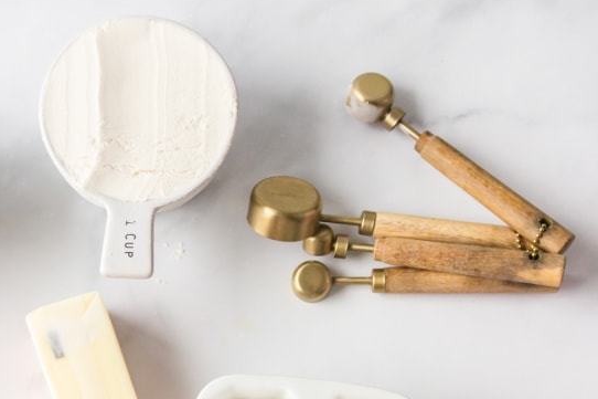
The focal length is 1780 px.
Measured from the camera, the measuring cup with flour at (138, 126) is 84 cm away.
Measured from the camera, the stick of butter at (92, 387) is 85 cm away.
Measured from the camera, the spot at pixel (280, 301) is 88 cm away.
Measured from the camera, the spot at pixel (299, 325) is 88 cm away.
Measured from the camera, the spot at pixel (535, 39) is 88 cm away.
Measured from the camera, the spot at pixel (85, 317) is 85 cm away.
